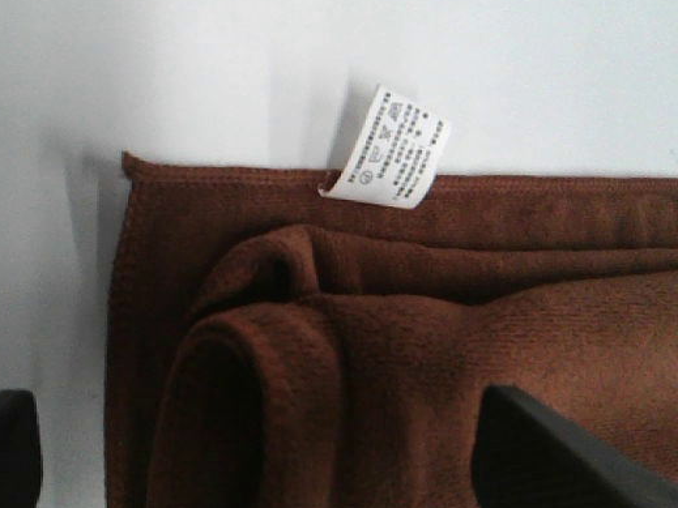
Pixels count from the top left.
Give the two-axis move, ignoring depth, that centers the gripper on the towel at (392,397). Reply in plain English.
Shift it 0.026 meters to the right and 0.004 meters up.
the depth at the towel at (392,397)? Reply in plain English.
The camera is 0.125 meters from the towel at (392,397).
